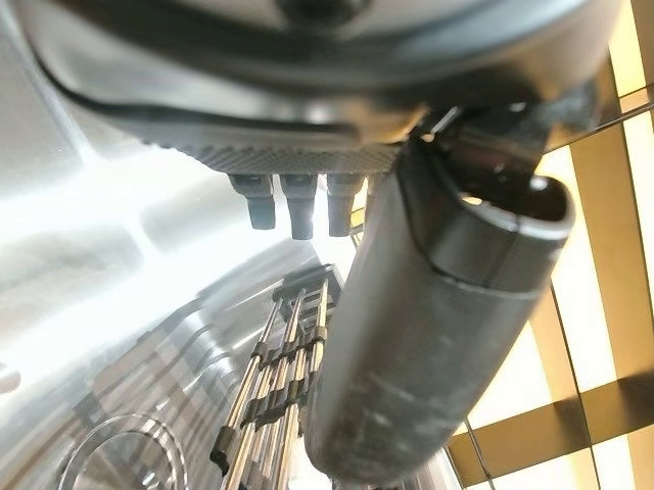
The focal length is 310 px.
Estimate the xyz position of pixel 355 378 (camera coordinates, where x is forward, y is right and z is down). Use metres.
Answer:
(0.066, 0.003, 0.026)

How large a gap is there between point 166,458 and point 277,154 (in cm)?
31.1

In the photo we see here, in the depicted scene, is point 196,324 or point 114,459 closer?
point 114,459

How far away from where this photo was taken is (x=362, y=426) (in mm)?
68

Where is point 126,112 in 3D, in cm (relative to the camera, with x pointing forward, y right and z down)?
(5.4, -3.8, -2.5)

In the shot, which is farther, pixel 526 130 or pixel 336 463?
pixel 336 463

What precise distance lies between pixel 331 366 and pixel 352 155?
5.1cm

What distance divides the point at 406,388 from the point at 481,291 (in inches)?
0.98

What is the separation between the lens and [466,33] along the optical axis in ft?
0.132

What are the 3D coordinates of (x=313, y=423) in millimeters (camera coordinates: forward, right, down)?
(82, -7, 44)

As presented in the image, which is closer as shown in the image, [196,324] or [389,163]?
[389,163]

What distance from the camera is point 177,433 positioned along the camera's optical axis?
289 millimetres

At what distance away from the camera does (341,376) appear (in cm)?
6.9

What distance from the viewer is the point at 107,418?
0.245 metres

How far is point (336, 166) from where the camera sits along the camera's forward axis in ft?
0.269

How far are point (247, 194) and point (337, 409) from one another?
9.5cm

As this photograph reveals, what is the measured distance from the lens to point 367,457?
7.1cm

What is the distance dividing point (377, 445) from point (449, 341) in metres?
0.032

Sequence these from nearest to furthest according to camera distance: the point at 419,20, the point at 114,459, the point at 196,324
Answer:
the point at 419,20
the point at 114,459
the point at 196,324

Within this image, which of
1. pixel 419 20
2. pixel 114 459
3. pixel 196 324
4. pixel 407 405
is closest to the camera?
pixel 419 20

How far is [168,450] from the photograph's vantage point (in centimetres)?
27.4

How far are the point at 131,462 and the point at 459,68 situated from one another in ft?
1.087

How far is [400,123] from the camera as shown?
54 mm
